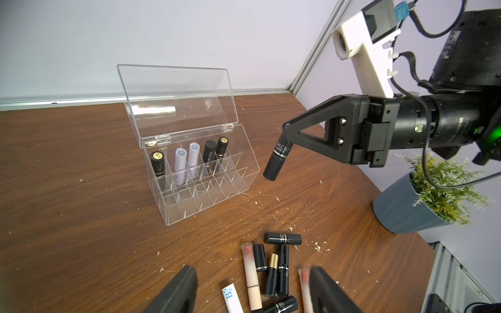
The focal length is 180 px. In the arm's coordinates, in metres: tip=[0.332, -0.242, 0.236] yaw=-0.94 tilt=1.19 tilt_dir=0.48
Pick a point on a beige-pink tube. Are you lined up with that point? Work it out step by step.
Beige-pink tube: pixel (249, 263)
Where the gripper would land, going straight down: (197, 306)
Gap right in the image ≈ 0.072 m
Gap up in the image ≈ 0.054 m
Image right, in the arm's axes = (cos(yaw), sin(yaw)) = (cos(-0.94), sin(-0.94)) = (0.590, -0.808)
Image up, in the arm's axes = (-sin(yaw), cos(yaw)) = (0.808, 0.590)
Move = gap right × image right + gap up × image up = 0.072 × (0.590, -0.808) + 0.054 × (0.808, 0.590) = (0.086, -0.026) m
New position = tip + move = (0.332, -0.242) + (0.086, -0.026) = (0.418, -0.268) m
Distance to move = √(0.086² + (-0.026)²) = 0.090 m
Lined up (within 0.02 m)? 0.090 ≥ 0.02, so no
